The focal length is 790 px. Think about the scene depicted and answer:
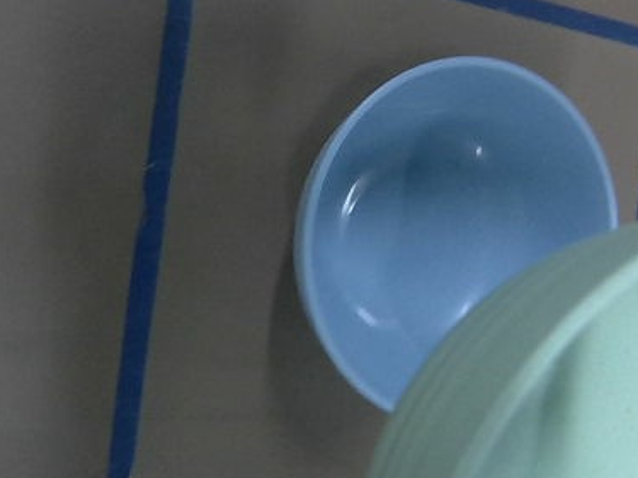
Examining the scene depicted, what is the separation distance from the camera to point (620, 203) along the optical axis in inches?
15.35

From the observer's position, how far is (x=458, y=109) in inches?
12.46

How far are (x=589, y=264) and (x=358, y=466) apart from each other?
0.815 feet

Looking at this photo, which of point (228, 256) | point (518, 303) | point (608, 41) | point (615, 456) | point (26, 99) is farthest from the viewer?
point (608, 41)

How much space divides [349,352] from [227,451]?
0.232 feet

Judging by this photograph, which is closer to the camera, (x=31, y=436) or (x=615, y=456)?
(x=615, y=456)

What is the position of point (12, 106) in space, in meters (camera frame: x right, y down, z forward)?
(-0.111, -0.048, 0.284)

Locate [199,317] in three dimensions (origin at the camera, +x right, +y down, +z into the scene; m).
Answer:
(-0.048, 0.031, 0.313)

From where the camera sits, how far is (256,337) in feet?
1.057

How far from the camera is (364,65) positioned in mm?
334

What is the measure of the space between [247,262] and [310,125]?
0.062m

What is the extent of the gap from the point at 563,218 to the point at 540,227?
0.011 metres

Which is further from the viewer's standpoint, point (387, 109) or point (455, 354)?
point (387, 109)

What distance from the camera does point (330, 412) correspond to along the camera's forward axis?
33.7 centimetres

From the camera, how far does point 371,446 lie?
0.345 meters

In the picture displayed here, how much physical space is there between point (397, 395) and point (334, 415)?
53mm

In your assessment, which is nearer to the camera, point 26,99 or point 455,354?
point 455,354

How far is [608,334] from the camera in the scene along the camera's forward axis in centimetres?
15.3

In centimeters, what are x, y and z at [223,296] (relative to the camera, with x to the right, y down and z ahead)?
(-3.8, 2.3, 31.6)

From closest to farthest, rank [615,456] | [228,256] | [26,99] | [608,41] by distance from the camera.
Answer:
[615,456] < [26,99] < [228,256] < [608,41]

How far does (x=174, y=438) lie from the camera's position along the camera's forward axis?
31.2cm

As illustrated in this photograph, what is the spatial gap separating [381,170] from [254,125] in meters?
0.056

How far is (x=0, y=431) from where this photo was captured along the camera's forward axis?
0.941 ft
